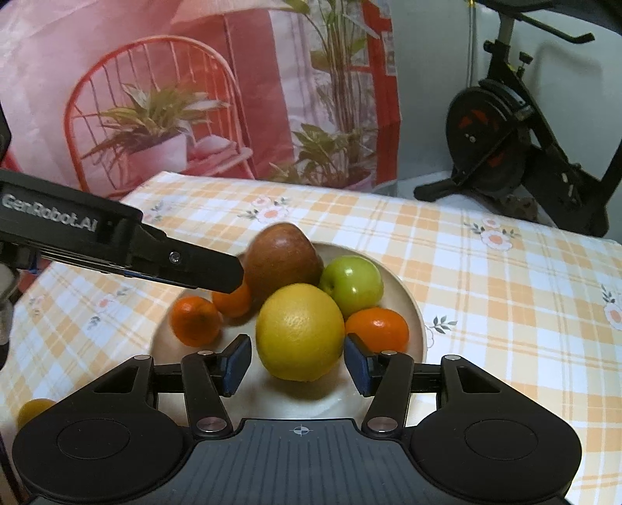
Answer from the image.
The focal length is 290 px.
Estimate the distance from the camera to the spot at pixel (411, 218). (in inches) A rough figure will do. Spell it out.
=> Twelve inches
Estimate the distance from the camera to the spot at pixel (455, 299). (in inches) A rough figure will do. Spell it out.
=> Nine inches
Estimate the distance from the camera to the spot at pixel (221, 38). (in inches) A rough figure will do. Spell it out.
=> Eighteen inches
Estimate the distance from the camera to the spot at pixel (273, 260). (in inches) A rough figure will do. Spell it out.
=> Eight inches
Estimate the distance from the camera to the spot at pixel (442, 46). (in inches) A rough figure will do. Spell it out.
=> Thirty-five inches
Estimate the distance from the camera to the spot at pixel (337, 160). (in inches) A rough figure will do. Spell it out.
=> Thirty-one inches
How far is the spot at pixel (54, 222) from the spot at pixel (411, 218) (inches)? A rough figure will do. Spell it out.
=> Thirteen inches
